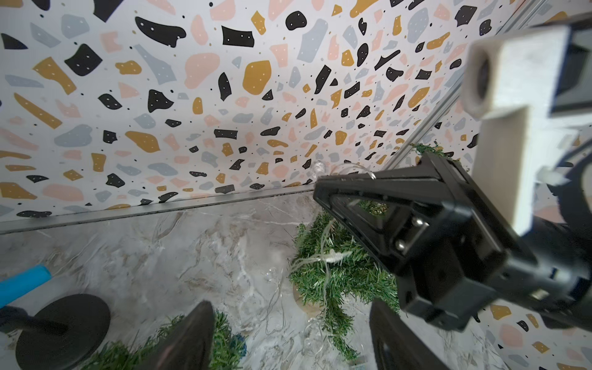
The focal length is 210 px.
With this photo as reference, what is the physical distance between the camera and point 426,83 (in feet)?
1.98

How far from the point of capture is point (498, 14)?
50.3 centimetres

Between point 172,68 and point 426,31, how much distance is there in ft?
1.76

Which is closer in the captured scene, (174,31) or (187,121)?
(174,31)

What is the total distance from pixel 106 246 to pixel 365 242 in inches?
21.92

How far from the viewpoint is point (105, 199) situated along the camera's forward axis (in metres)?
0.45

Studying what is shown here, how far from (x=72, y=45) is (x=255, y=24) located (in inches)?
9.39

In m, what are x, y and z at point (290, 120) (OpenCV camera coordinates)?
(-0.004, -0.166, 0.509)

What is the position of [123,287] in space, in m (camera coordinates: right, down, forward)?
(-0.346, 0.181, 0.424)

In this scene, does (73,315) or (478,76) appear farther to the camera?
(73,315)

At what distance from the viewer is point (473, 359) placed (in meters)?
0.55

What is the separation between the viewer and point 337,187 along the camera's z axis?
135 millimetres

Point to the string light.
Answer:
(335, 255)

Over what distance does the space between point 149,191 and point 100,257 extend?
157 millimetres

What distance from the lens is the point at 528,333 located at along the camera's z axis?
565 millimetres

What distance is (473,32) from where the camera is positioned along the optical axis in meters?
0.52

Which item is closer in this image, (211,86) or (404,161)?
(211,86)

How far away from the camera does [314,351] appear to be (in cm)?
45.7
